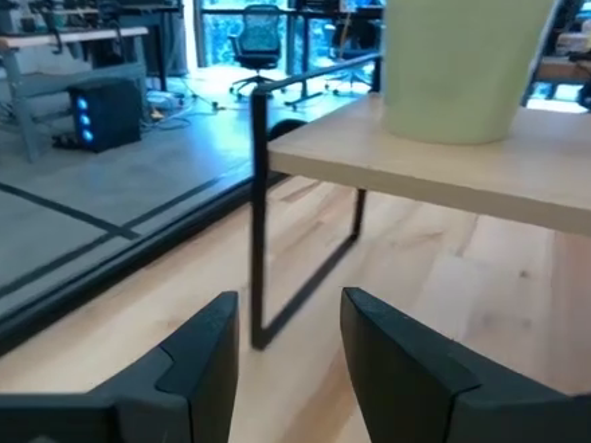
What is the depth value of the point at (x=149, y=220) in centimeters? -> 226.4 centimeters
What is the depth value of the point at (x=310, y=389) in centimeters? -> 28.1 centimeters
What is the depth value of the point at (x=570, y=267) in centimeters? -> 43.2 centimeters
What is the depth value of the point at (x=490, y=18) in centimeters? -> 23.2 centimeters
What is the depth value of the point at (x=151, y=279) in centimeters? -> 38.1 centimeters
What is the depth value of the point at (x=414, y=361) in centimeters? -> 7.0 centimeters
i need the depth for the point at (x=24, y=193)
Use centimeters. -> 250.0 centimeters
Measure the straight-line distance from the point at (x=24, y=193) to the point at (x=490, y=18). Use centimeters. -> 287.0 centimeters
